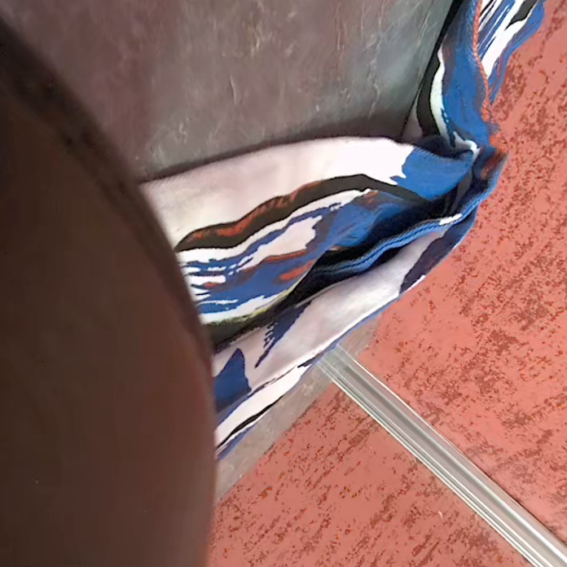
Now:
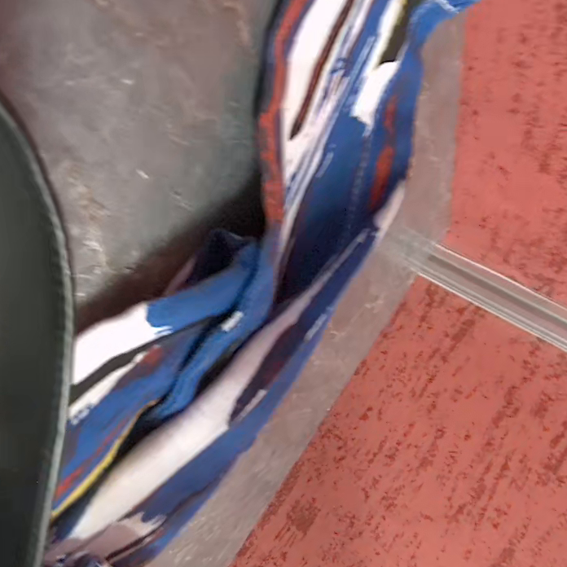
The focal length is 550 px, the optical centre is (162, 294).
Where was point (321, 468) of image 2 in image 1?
[215, 534]
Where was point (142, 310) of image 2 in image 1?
moved
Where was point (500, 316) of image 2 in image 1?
[390, 432]
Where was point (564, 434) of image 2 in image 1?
[425, 546]
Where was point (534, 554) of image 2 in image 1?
out of view
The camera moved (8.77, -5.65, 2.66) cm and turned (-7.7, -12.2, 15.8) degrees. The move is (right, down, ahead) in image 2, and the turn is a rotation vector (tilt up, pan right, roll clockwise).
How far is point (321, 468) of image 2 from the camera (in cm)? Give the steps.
Same point in image 1: (215, 534)
Lens distortion: small, but non-square pixels can throw off triangulation
Depth by eye ≈ 68.3 cm
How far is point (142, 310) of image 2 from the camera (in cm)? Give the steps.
Same point in image 1: it moved, so can't triangulate
Depth by eye ≈ 20.6 cm
